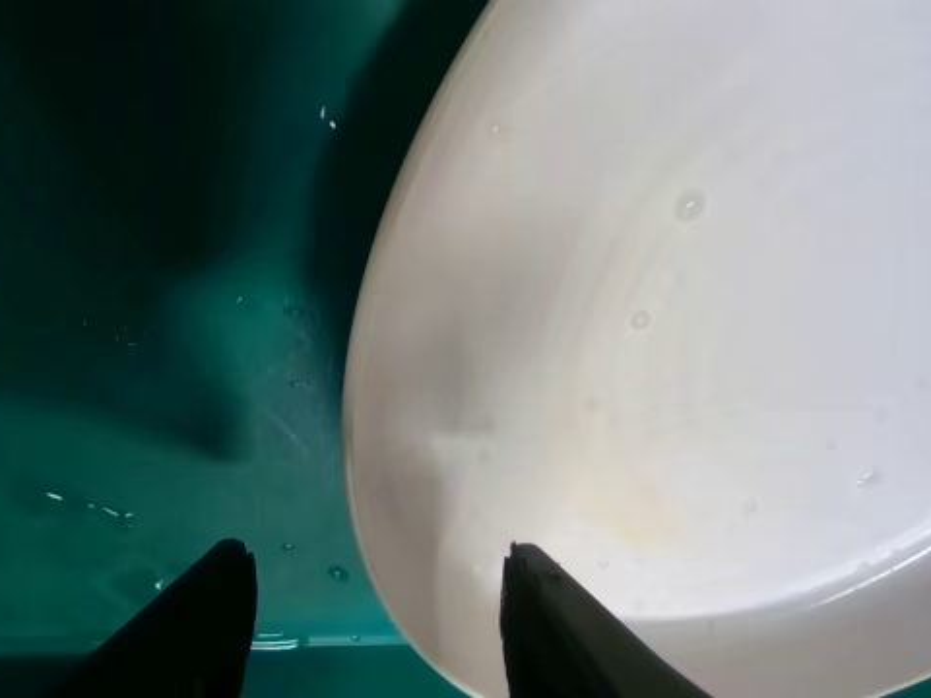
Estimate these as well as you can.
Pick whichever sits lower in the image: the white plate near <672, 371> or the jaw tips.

the jaw tips

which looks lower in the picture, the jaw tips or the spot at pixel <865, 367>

the jaw tips

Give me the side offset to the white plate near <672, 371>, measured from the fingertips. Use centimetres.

right: 5.6

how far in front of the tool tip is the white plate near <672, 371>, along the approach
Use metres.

0.034

